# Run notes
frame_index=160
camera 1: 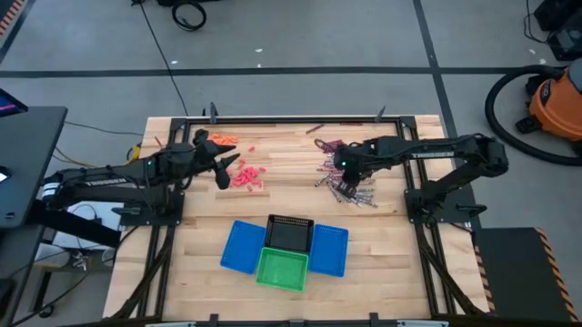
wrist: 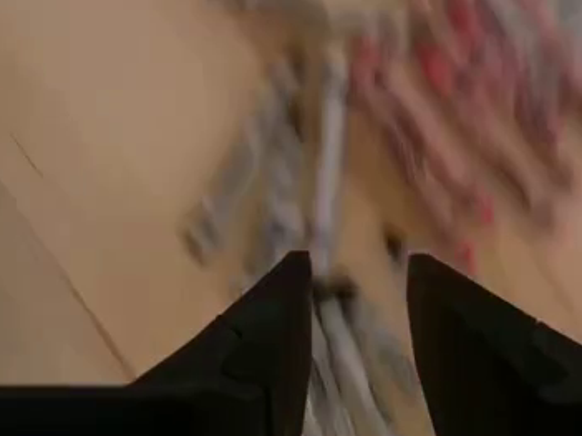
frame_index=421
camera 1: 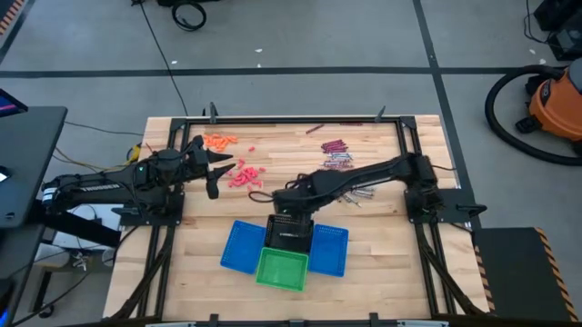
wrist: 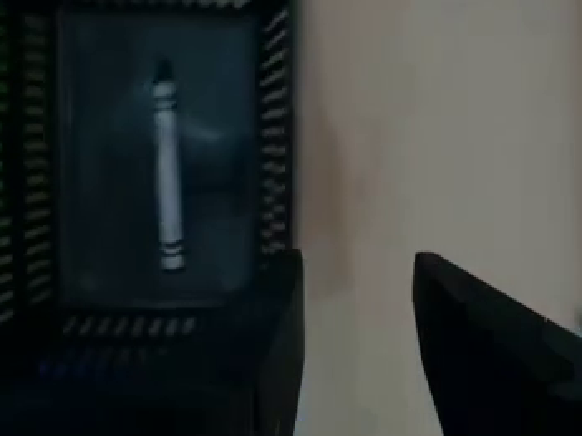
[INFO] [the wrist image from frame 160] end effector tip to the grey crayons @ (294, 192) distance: 109 millimeters
